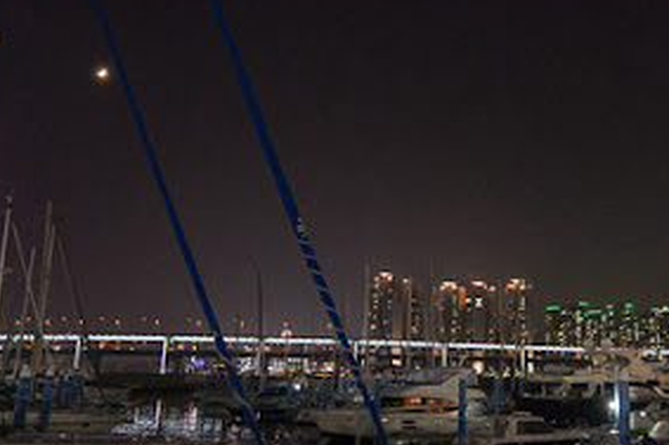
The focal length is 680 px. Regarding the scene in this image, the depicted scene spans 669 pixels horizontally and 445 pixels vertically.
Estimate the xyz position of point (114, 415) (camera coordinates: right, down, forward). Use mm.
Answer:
(-11196, 10406, 38743)

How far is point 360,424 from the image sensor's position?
116ft

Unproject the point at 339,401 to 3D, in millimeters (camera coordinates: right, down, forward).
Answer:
(647, 11614, 43973)

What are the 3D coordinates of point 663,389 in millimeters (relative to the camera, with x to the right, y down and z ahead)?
(21593, 11013, 40689)

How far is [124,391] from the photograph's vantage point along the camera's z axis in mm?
77718

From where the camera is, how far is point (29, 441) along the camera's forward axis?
57.3 ft

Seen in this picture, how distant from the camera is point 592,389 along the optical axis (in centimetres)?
4770

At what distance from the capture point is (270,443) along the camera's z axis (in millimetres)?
39820

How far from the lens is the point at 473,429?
98.6ft

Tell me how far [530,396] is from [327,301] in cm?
4850

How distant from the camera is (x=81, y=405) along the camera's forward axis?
45.2 m

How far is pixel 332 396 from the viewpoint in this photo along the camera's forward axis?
1908 inches

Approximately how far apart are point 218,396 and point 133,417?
1796 cm

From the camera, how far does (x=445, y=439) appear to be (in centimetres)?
3518
